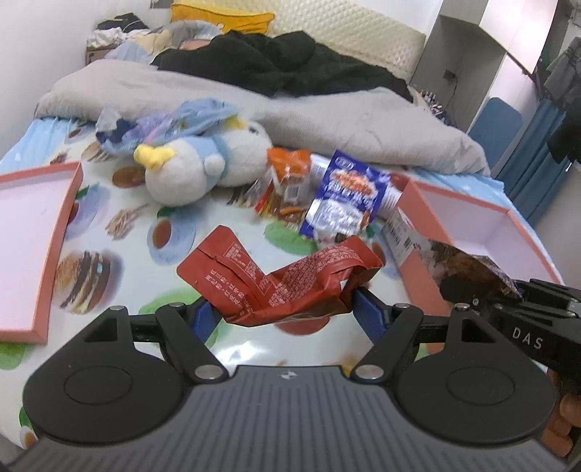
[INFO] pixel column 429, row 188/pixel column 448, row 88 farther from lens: Pixel column 448, row 88
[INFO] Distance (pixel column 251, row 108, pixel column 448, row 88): 2.09 meters
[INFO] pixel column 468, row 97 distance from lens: 1.62 meters
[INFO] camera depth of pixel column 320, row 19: 1.42 meters
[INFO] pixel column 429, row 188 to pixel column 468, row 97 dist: 1.93 meters
